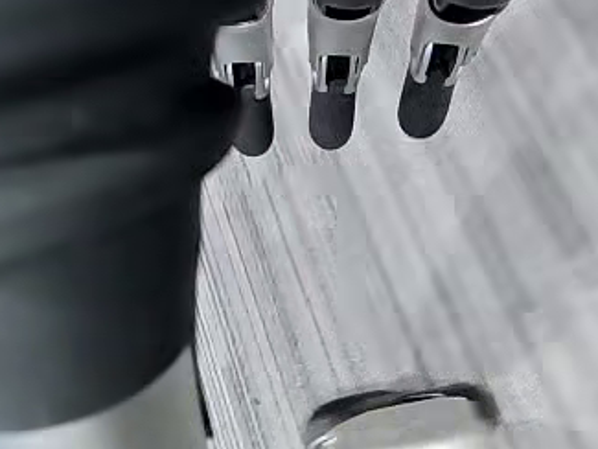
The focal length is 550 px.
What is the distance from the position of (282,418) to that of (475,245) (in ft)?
0.93

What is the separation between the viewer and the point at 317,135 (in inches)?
7.54

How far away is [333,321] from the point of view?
2.006 ft

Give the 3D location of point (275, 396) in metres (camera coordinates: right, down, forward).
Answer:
(-0.027, 0.191, 0.635)

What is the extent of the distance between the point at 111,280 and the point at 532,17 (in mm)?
589

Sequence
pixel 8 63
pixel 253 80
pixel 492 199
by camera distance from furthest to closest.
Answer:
pixel 492 199 → pixel 253 80 → pixel 8 63

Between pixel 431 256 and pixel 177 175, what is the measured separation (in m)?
0.54

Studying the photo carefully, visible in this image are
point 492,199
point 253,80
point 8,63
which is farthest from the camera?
point 492,199

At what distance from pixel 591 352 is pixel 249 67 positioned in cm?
48.7

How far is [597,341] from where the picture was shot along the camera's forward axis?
0.52 metres

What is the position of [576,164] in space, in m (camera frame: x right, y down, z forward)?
(0.263, -0.057, 0.528)

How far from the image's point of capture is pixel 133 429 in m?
0.07

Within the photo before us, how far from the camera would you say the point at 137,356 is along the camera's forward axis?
0.07 meters

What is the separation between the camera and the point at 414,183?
22.95 inches

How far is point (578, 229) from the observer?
0.53 metres

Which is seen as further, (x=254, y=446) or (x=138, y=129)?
(x=254, y=446)

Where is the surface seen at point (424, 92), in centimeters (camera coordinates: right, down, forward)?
(3.7, -3.9, 16.3)

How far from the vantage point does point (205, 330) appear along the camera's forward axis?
2.222ft

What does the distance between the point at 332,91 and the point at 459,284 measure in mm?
436

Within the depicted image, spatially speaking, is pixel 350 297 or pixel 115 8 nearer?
pixel 115 8

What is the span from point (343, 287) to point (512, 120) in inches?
9.64

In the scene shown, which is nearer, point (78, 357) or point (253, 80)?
point (78, 357)

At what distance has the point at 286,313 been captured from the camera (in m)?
0.63
